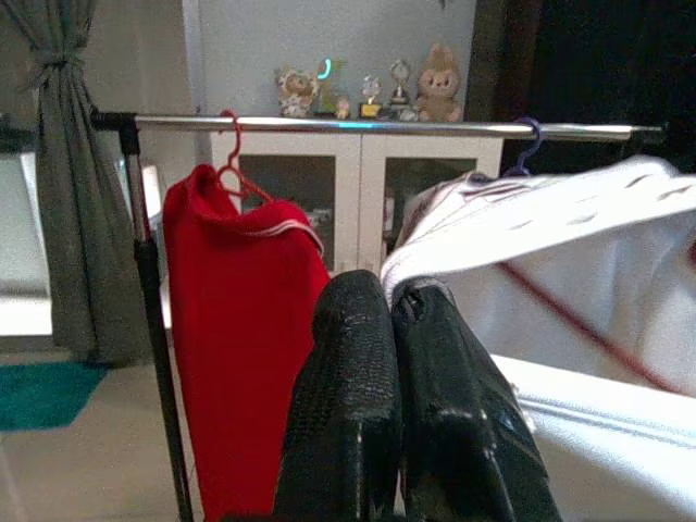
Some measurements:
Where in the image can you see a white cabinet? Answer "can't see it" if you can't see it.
(359, 196)
